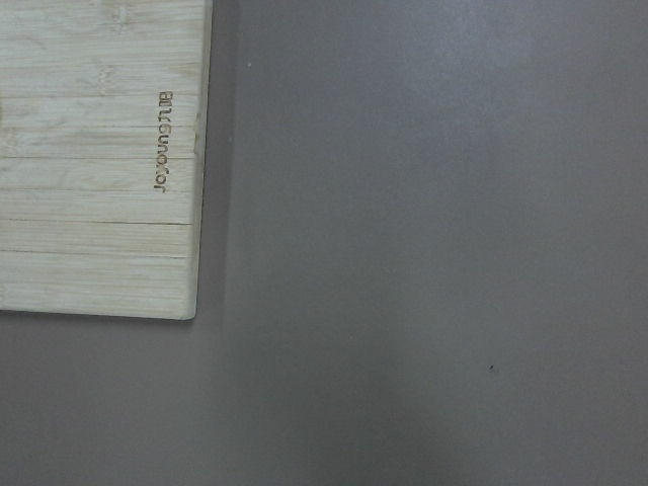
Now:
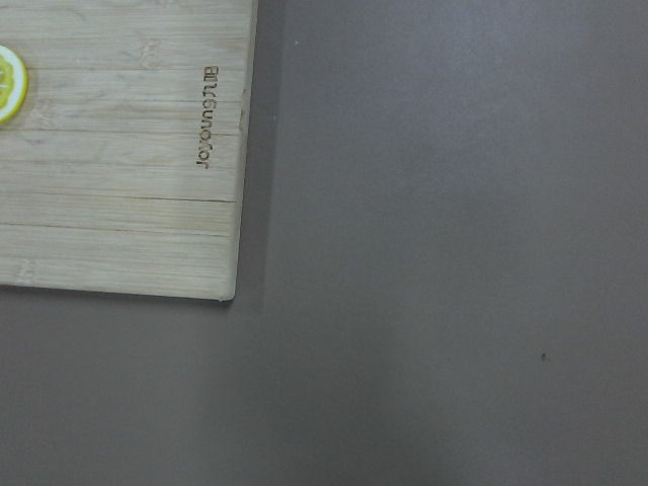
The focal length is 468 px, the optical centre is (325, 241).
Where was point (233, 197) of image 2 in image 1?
[189, 220]
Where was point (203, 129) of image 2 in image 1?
[159, 153]
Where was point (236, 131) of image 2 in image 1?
[191, 154]
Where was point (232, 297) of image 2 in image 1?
[193, 316]
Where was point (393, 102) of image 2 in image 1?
[344, 122]
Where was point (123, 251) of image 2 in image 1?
[86, 274]
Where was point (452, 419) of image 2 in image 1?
[404, 430]
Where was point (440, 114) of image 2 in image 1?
[390, 133]
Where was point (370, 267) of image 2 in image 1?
[324, 284]
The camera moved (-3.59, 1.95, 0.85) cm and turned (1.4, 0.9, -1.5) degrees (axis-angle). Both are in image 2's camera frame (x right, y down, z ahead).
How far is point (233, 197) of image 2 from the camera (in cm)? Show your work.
Same point in image 1: (189, 220)
Lens distortion: small
Corrected for the turn = (189, 220) rotated by (-1.4, -0.9, 1.5) degrees = (182, 228)
Shift in x = 182 - 233 = -51 px
Pixels from centre = 182 - 325 = -143 px
Depth = (focal length · move right - pixels from centre · move ahead) / shift = (468 · (-3.59) - (-143) · 0.85) / (-51) = (-1680.12 - (-121.55)) / (-51) = -1558.57 / (-51) = 30.6 cm
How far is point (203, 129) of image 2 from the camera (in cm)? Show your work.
Same point in image 1: (159, 153)
Lens distortion: small
Corrected for the turn = (159, 153) rotated by (-1.4, -0.9, 1.5) degrees = (154, 160)
Shift in x = 154 - 203 = -49 px
Pixels from centre = 154 - 325 = -171 px
Depth = (focal length · move right - pixels from centre · move ahead) / shift = (468 · (-3.59) - (-171) · 0.85) / (-49) = (-1680.12 - (-145.35)) / (-49) = -1534.77 / (-49) = 31.3 cm
